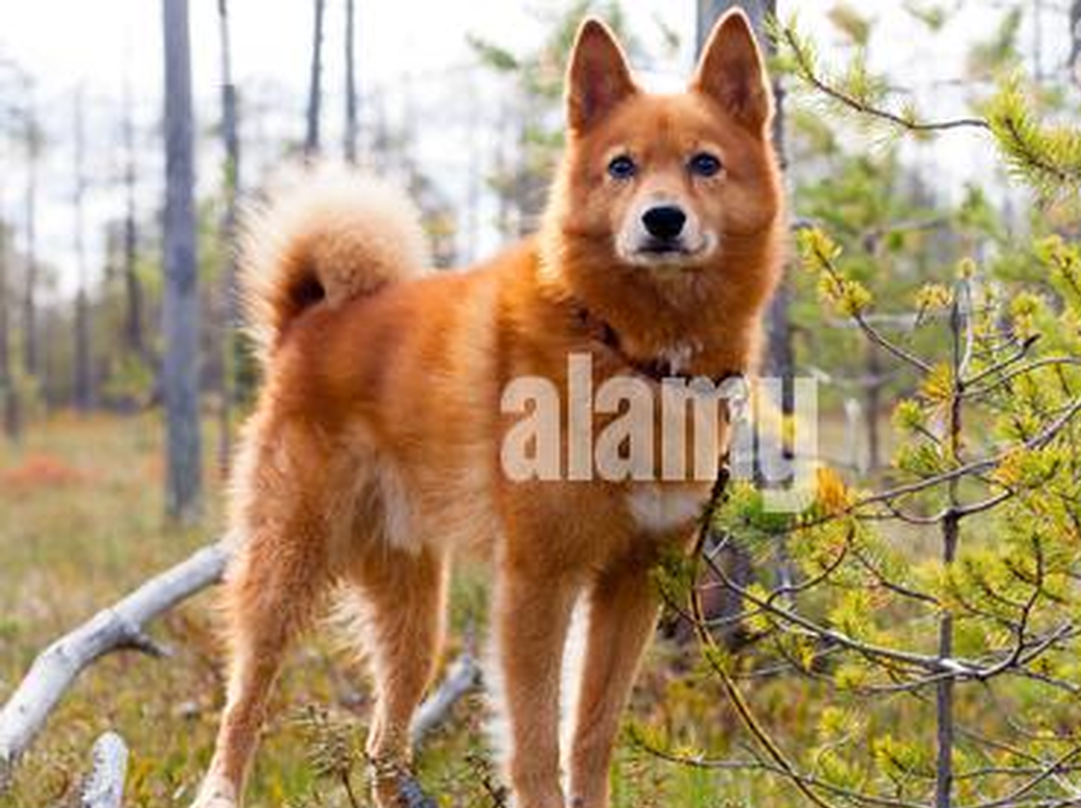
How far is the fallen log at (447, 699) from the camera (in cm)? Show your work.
Endpoints: (478, 660), (410, 736)
Physical span ≈ 38.6 cm
Span in the image = sqrt((478 - 410)^2 + (736 - 660)^2) = 102 px
Focal length ≈ 1570 px
Depth = focal length * physical span / span in the image = 1570 * 38.6 / 102 = 594.1 cm
